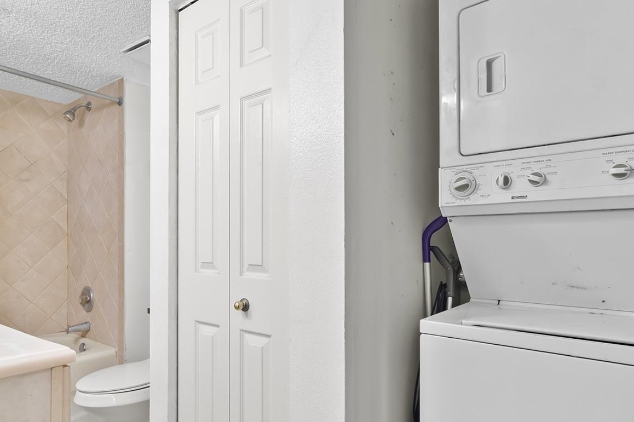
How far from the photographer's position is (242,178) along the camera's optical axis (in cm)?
147

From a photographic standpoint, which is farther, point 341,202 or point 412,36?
point 412,36

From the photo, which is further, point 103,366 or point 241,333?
point 103,366

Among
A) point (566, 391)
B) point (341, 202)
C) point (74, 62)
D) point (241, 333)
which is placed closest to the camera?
point (566, 391)

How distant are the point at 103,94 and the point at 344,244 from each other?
91.1 inches

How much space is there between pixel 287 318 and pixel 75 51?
76.7 inches

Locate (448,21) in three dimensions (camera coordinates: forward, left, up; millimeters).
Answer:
(1293, -364, 532)

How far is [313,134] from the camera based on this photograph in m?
1.21

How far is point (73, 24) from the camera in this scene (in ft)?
6.54

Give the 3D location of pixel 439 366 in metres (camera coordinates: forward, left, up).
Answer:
(1.07, -0.30, -0.38)

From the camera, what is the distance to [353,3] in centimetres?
120

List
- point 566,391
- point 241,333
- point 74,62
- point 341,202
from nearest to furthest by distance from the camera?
point 566,391, point 341,202, point 241,333, point 74,62

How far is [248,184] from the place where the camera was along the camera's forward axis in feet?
4.77

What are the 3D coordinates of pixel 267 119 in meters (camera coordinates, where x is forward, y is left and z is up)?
(1.43, 0.17, 0.30)

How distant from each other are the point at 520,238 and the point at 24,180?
3.00m

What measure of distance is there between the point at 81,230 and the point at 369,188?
2.46 metres

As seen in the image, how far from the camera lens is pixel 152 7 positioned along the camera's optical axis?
1768 mm

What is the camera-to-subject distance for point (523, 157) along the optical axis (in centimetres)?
116

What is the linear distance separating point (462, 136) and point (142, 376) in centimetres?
180

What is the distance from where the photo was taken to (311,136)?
4.00 ft

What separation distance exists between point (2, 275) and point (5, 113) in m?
1.07

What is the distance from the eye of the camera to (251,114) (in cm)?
147

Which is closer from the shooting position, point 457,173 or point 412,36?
point 457,173
